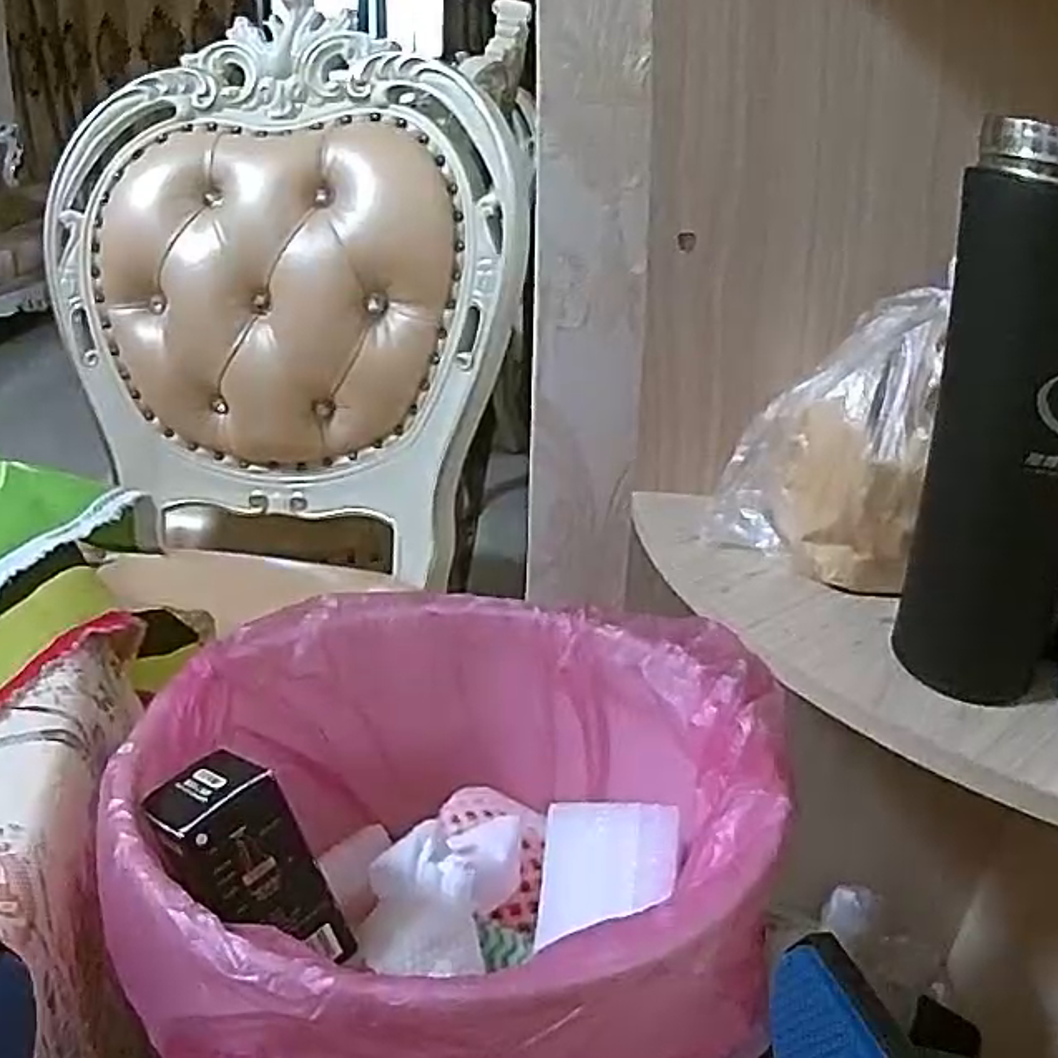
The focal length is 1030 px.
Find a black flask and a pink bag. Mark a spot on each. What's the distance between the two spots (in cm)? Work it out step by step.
Black flask: pixel (1047, 226), depth ≈ 25.4 cm
Pink bag: pixel (374, 700), depth ≈ 45.0 cm
Gap across the image ≈ 26.5 cm
Depth gap = 45.0 - 25.4 = 19.6 cm
Total distance = √(gap across the image² + depth gap²) = √(26.5² + 19.6²) = 33.0 cm
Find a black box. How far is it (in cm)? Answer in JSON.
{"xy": [235, 849], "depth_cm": 33.1}
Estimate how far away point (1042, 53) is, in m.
0.350
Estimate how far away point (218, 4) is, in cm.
440.1
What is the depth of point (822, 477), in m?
0.409
